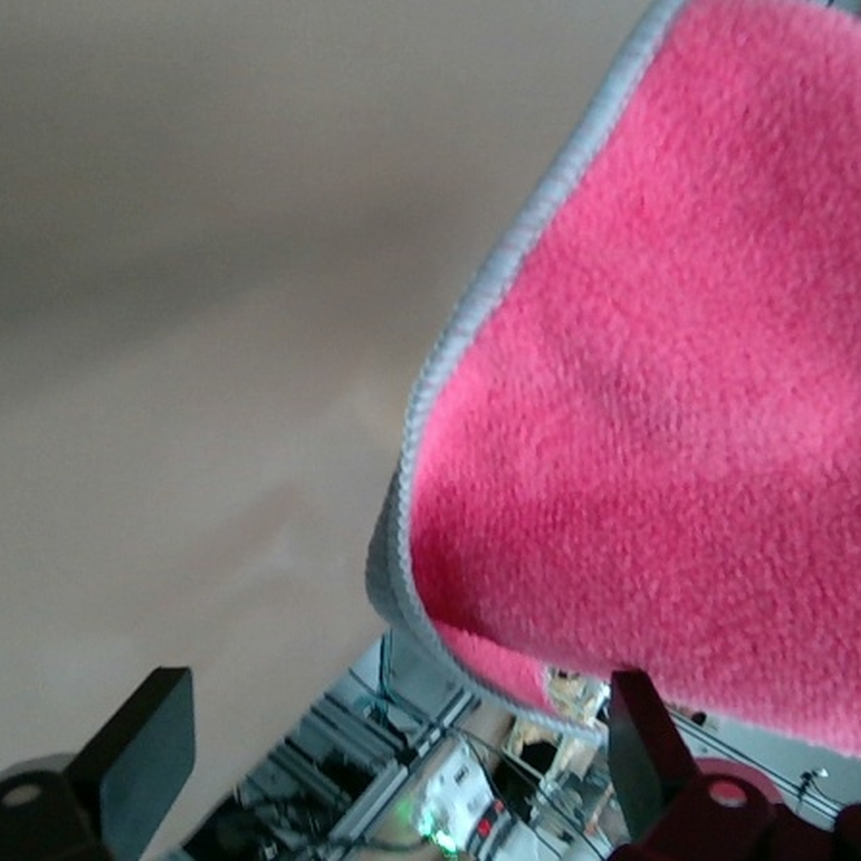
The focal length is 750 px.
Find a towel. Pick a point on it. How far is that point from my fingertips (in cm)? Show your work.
Where the fingertips would meet: at (405, 689), depth ≈ 16.4 cm
Towel: at (735, 433), depth ≈ 14.9 cm
Ahead = object depth − fingertip depth = 14.9 − 16.4 = -1.5 cm
Right of the fingertips ≈ 6.7 cm
Down from the fingertips ≈ -5.7 cm
Total distance = √(ahead² + right² + down²) = √((-1.5)² + 6.7² + (-5.7)²) = 8.9 cm
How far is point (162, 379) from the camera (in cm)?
52.3
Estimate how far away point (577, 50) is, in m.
0.817
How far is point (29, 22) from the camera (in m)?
0.363
